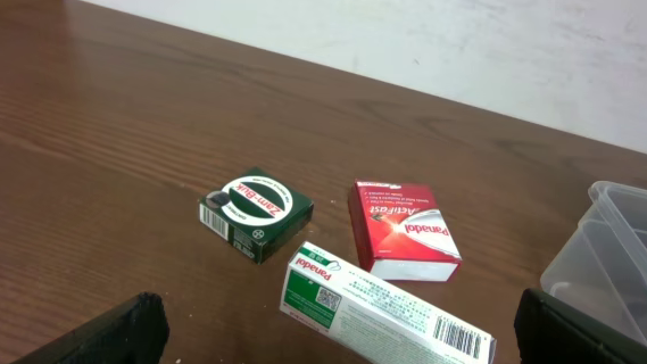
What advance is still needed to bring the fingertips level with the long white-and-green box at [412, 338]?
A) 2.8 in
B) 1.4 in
A)
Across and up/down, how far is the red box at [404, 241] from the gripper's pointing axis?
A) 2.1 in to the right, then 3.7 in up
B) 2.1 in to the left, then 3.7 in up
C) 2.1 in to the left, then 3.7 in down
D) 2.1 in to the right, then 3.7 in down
D)
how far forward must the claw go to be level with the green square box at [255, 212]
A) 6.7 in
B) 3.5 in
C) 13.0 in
A)
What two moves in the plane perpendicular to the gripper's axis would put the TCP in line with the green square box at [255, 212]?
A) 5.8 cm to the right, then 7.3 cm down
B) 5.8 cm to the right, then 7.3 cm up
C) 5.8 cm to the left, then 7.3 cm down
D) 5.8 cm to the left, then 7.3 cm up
C)
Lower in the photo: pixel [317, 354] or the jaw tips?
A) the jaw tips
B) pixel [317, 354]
B)
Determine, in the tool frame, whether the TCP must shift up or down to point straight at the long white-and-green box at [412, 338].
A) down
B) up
A)
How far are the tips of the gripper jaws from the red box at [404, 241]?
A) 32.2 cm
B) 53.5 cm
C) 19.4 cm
C)
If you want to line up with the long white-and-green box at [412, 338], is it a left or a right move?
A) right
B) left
A)
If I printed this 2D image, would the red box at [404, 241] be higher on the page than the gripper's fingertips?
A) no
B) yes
B)
